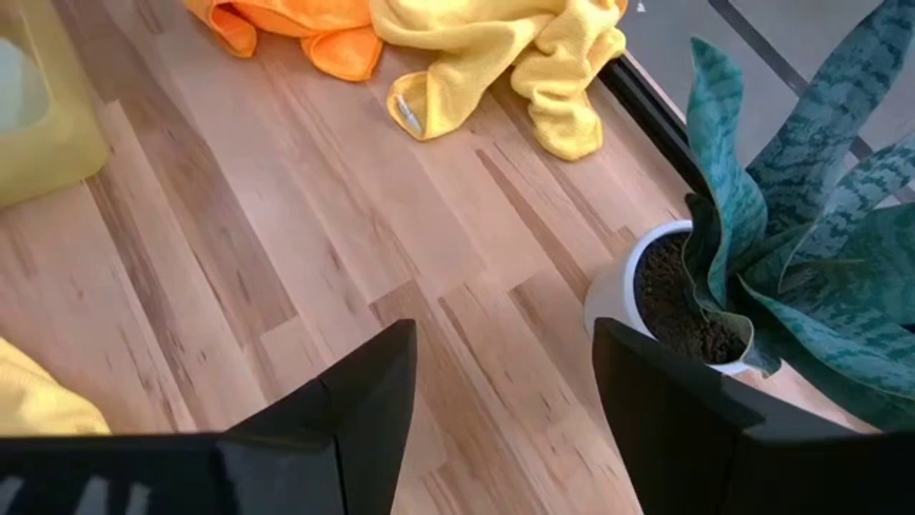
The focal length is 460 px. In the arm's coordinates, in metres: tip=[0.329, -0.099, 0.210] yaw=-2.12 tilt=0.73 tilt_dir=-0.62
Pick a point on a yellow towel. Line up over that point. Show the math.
Yellow towel: at (558, 37)
Going straight down, the gripper lands at: (461, 402)
Gap right in the picture ≈ 0.071 m
Gap up in the picture ≈ 0.272 m
Picture right, in the arm's axes = (cos(yaw), sin(yaw)) = (cos(-2.12), sin(-2.12)) = (-0.522, -0.853)
Picture up, in the arm's axes = (-sin(yaw), cos(yaw)) = (0.853, -0.522)
Move = gap right × picture right + gap up × picture up = 0.071 × (-0.522, -0.853) + 0.272 × (0.853, -0.522) = (0.195, -0.203) m
Target = tip + move = (0.329, -0.099) + (0.195, -0.203) = (0.524, -0.302) m
Length of the move = √(0.195² + (-0.203)²) = 0.281 m
Already lined up (within 0.02 m)? 0.281 ≥ 0.02, so no
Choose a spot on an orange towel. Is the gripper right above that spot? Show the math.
Orange towel: at (329, 22)
Going straight down, the gripper lands at: (461, 402)
Gap right in the picture ≈ -0.117 m
Gap up in the picture ≈ 0.307 m
Picture right, in the arm's axes = (cos(yaw), sin(yaw)) = (cos(-2.12), sin(-2.12)) = (-0.522, -0.853)
Picture up, in the arm's axes = (-sin(yaw), cos(yaw)) = (0.853, -0.522)
Move = gap right × picture right + gap up × picture up = -0.117 × (-0.522, -0.853) + 0.307 × (0.853, -0.522) = (0.323, -0.060) m
Target = tip + move = (0.329, -0.099) + (0.323, -0.060) = (0.652, -0.159) m
Length of the move = √(0.323² + (-0.060)²) = 0.329 m
Lined up (within 0.02 m)? 0.329 ≥ 0.02, so no
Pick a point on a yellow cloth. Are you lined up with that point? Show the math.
Yellow cloth: at (43, 409)
Going straight down, the gripper lands at: (461, 402)
Gap right in the picture ≈ -0.248 m
Gap up in the picture ≈ -0.008 m
Picture right, in the arm's axes = (cos(yaw), sin(yaw)) = (cos(-2.12), sin(-2.12)) = (-0.522, -0.853)
Picture up, in the arm's axes = (-sin(yaw), cos(yaw)) = (0.853, -0.522)
Move = gap right × picture right + gap up × picture up = -0.248 × (-0.522, -0.853) + (-0.008) × (0.853, -0.522) = (0.123, 0.216) m
Target = tip + move = (0.329, -0.099) + (0.123, 0.216) = (0.452, 0.117) m
Length of the move = √(0.123² + 0.216²) = 0.249 m
Lined up (within 0.02 m)? 0.249 ≥ 0.02, so no
